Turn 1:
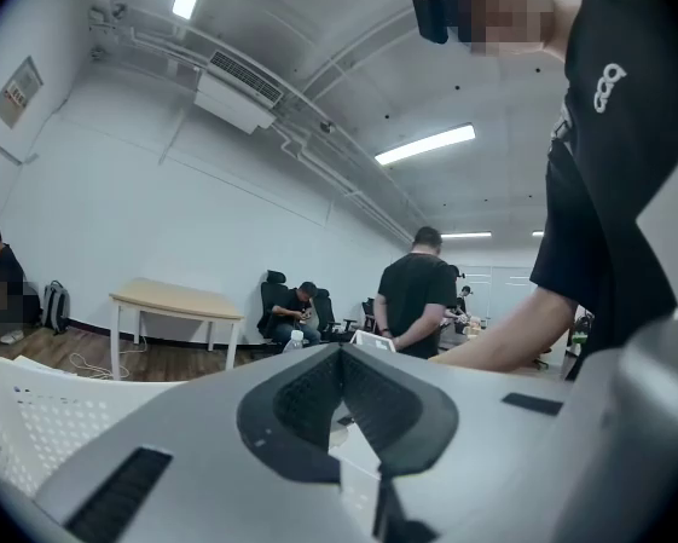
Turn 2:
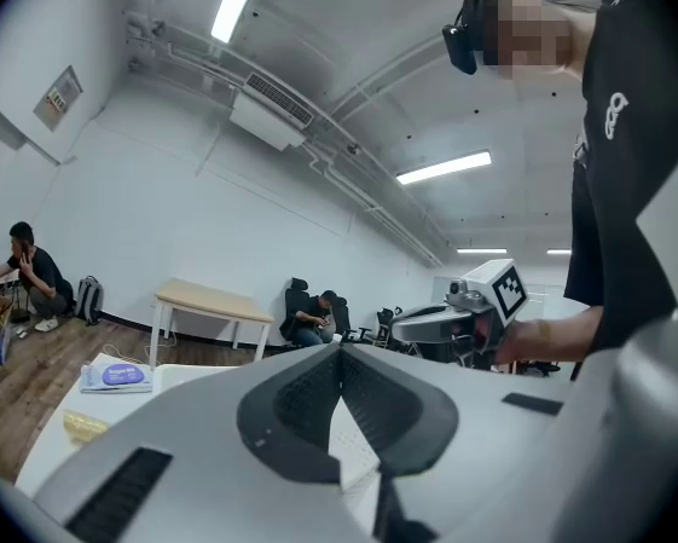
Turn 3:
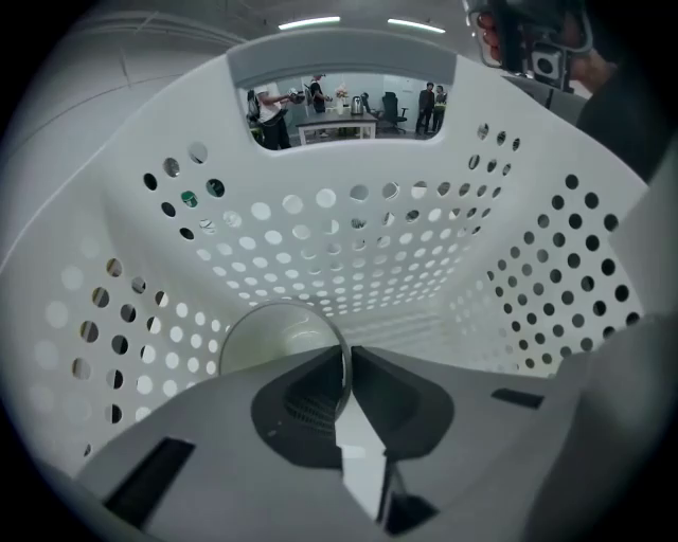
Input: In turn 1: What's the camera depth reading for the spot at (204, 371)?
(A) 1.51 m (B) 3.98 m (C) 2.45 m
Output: A
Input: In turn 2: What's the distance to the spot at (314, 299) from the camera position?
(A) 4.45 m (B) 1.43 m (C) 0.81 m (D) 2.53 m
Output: D
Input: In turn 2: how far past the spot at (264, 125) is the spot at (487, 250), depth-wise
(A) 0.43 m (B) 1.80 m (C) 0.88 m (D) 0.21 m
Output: B
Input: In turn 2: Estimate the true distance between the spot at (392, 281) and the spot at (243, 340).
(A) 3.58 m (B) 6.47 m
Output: A
